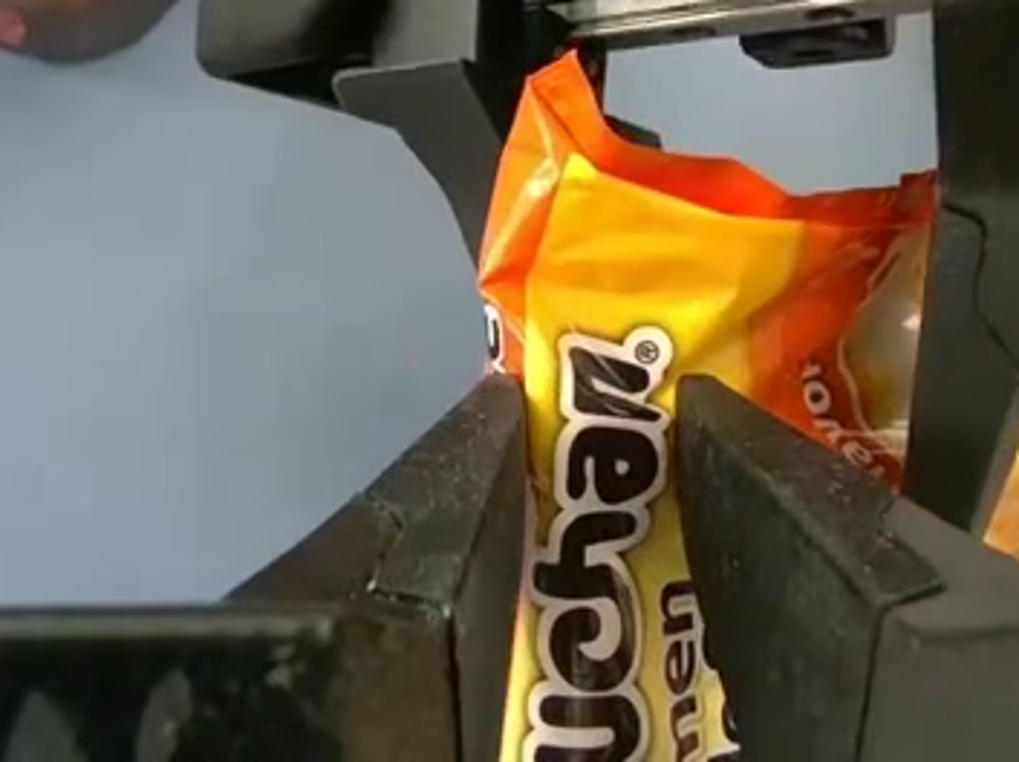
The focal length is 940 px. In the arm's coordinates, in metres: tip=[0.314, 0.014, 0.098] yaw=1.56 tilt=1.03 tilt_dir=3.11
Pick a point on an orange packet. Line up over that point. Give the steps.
Orange packet: pixel (708, 301)
Where the gripper would land: (602, 414)
Error right in the picture ≈ 0.011 m
Error up in the picture ≈ 0.008 m
Picture right, in the arm's axes = (cos(yaw), sin(yaw)) = (cos(1.56), sin(1.56)) = (0.011, 1.000)
Picture up, in the arm's axes = (-sin(yaw), cos(yaw)) = (-1.000, 0.011)
Move = error right × picture right + error up × picture up = 0.011 × (0.011, 1.000) + 0.008 × (-1.000, 0.011) = (-0.008, 0.011) m
Goal = tip + move = (0.314, 0.014) + (-0.008, 0.011) = (0.306, 0.025) m
Length of the move = √((-0.008)² + 0.011²) = 0.014 m
Lined up before the move (within 0.02 m)? 0.014 < 0.02, so yes
